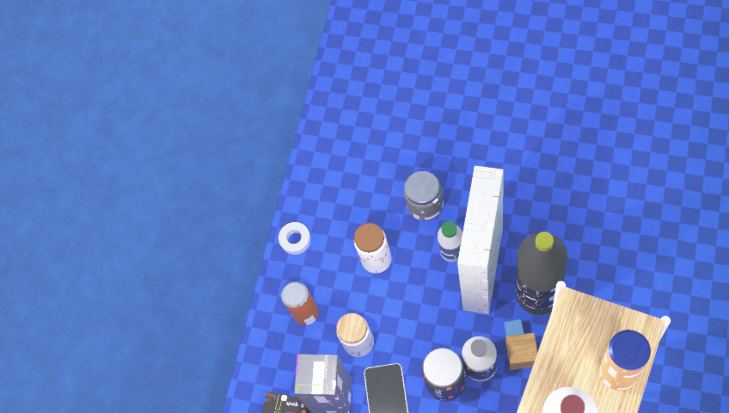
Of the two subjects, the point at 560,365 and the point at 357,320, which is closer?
the point at 560,365

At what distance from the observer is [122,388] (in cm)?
290.9

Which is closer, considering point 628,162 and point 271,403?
point 271,403

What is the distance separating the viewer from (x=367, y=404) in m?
1.972

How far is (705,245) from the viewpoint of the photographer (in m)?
2.007

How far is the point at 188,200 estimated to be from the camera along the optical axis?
3.109 meters

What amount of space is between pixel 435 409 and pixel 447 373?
137mm

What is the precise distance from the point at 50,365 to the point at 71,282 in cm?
25.5

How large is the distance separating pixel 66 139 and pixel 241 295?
809 mm

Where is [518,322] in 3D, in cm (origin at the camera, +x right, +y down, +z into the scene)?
(30.0, 22.5, 196.2)

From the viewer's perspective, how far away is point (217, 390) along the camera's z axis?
9.422 ft

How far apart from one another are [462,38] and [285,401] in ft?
2.918

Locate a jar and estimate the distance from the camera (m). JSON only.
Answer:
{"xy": [372, 248], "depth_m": 1.946}

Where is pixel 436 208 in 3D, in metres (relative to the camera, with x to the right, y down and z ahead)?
(0.146, 0.004, 2.059)

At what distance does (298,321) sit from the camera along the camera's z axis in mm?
2025

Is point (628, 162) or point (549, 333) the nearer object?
point (549, 333)

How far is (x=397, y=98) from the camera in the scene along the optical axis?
2.217 metres

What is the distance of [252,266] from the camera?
9.846 feet
